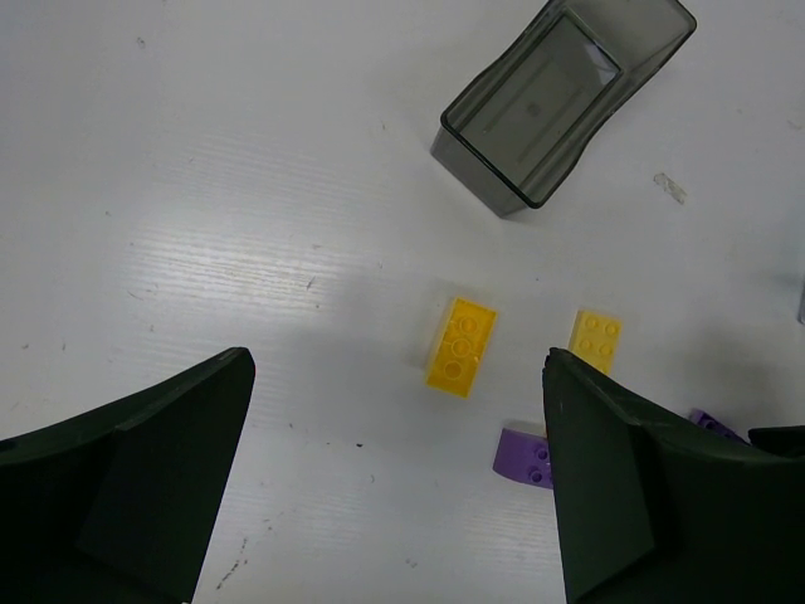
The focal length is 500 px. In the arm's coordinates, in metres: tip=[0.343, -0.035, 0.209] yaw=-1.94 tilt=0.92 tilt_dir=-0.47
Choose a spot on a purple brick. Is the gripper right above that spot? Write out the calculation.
Purple brick: at (525, 457)
Where the gripper would land: (357, 337)
Error right in the image: about 0.117 m
Error up in the image: about -0.082 m
Image right, in the arm's axes = (cos(yaw), sin(yaw)) = (cos(-1.94), sin(-1.94)) = (-0.361, -0.933)
Image up, in the arm's axes = (-sin(yaw), cos(yaw)) = (0.933, -0.361)
Move = error right * image right + error up * image up = 0.117 * (-0.361, -0.933) + (-0.082) * (0.933, -0.361) = (-0.119, -0.080) m
Target = tip + move = (0.343, -0.035) + (-0.119, -0.080) = (0.224, -0.115) m
Length of the move = sqrt((-0.119)^2 + (-0.080)^2) = 0.143 m
Lined up (within 0.02 m)? 0.143 >= 0.02, so no
